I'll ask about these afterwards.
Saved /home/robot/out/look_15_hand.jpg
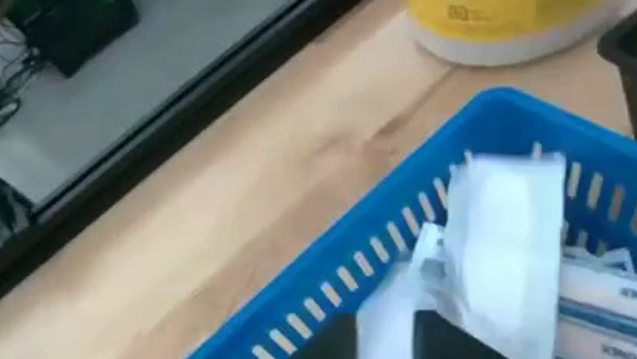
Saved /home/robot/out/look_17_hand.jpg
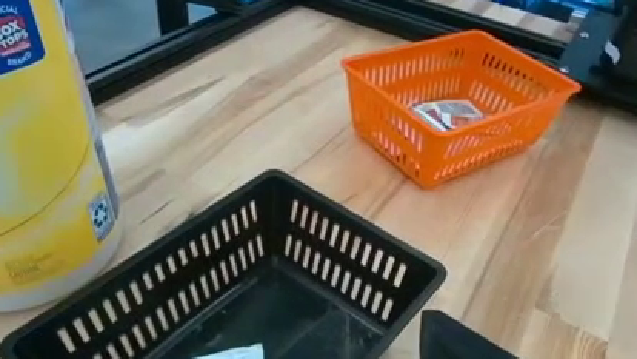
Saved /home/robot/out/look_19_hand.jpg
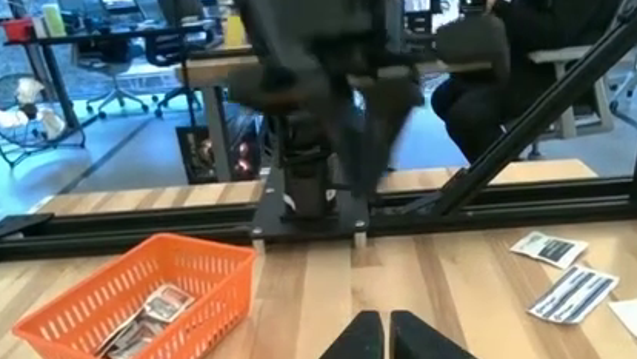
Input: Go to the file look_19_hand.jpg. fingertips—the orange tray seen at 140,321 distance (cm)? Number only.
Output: 35.4
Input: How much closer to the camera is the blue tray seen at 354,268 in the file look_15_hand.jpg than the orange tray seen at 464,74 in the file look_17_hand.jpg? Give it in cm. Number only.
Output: 29.8
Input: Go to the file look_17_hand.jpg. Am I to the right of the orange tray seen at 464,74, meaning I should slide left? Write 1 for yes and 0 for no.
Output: 0
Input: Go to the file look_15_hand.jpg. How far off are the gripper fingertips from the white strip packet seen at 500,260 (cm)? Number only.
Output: 5.0
